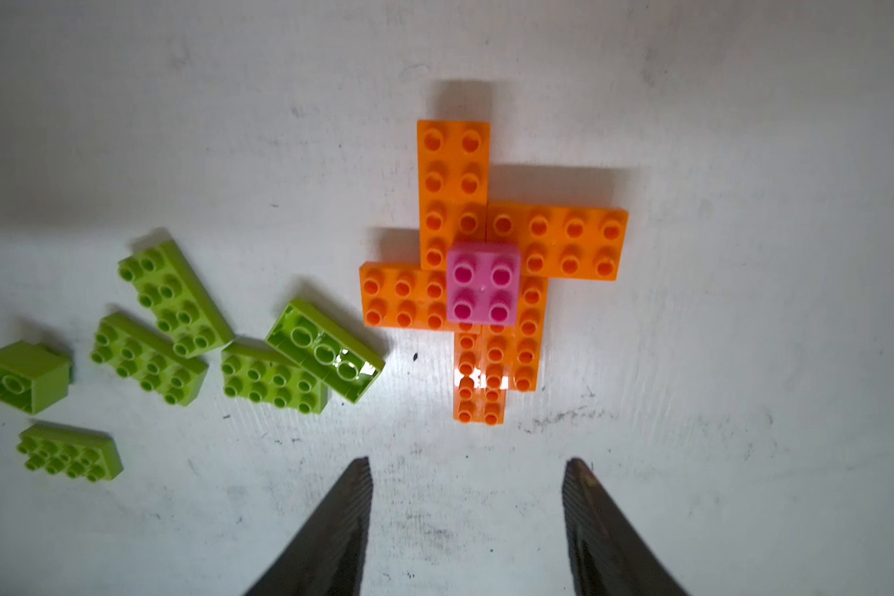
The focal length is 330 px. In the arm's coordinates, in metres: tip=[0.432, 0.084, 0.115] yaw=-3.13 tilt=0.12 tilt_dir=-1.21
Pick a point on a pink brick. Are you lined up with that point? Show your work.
Pink brick: pixel (483, 292)
Where the gripper would land: (476, 333)
Gap right in the picture ≈ 0.003 m
Gap up in the picture ≈ 0.030 m
Picture right, in the arm's axes = (cos(yaw), sin(yaw)) = (cos(-3.13), sin(-3.13)) = (-1.000, -0.012)
Picture up, in the arm's axes = (-sin(yaw), cos(yaw)) = (0.012, -1.000)
Move = gap right * picture right + gap up * picture up = 0.003 * (-1.000, -0.012) + 0.030 * (0.012, -1.000) = (-0.003, -0.030) m
Goal = tip + move = (0.432, 0.084) + (-0.003, -0.030) = (0.429, 0.054) m
Length of the move = sqrt((-0.003)^2 + (-0.030)^2) = 0.030 m
Lined up (within 0.02 m)? 0.030 >= 0.02, so no
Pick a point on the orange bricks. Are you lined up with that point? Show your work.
Orange bricks: pixel (453, 181)
Where the gripper would land: (476, 333)
Gap right in the picture ≈ -0.011 m
Gap up in the picture ≈ 0.073 m
Picture right, in the arm's axes = (cos(yaw), sin(yaw)) = (cos(-3.13), sin(-3.13)) = (-1.000, -0.012)
Picture up, in the arm's axes = (-sin(yaw), cos(yaw)) = (0.012, -1.000)
Move = gap right * picture right + gap up * picture up = -0.011 * (-1.000, -0.012) + 0.073 * (0.012, -1.000) = (0.012, -0.073) m
Goal = tip + move = (0.432, 0.084) + (0.012, -0.073) = (0.444, 0.011) m
Length of the move = sqrt(0.012^2 + (-0.073)^2) = 0.074 m
Lined up (within 0.02 m)? 0.074 >= 0.02, so no
